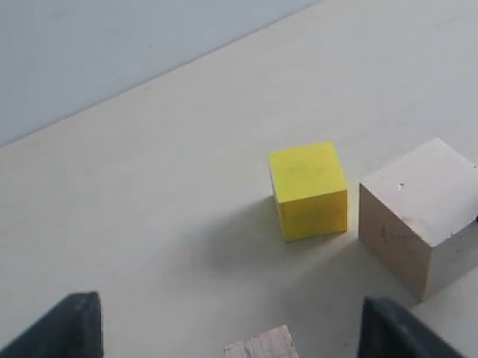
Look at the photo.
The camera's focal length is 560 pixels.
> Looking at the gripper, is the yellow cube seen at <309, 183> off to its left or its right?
Right.
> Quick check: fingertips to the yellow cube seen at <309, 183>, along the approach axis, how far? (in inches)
13.8 in.
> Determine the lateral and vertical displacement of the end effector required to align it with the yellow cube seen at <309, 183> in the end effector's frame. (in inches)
2.6 in right and 3.8 in down.
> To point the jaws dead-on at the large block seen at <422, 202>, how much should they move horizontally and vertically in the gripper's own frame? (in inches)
5.6 in right and 3.5 in down.
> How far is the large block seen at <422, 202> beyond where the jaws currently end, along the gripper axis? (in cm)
29.4 cm.
